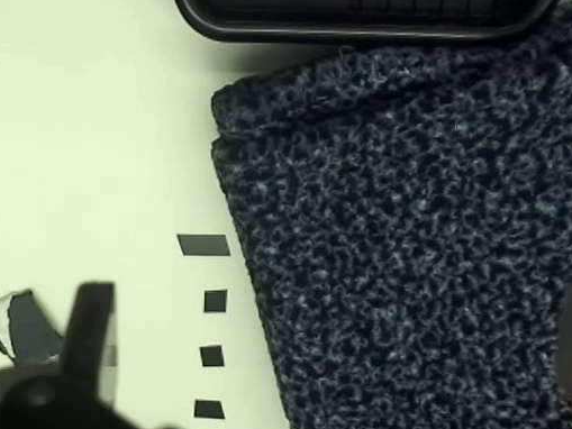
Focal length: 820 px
Do you have the blanket in sight? Answer in JSON.

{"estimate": true}

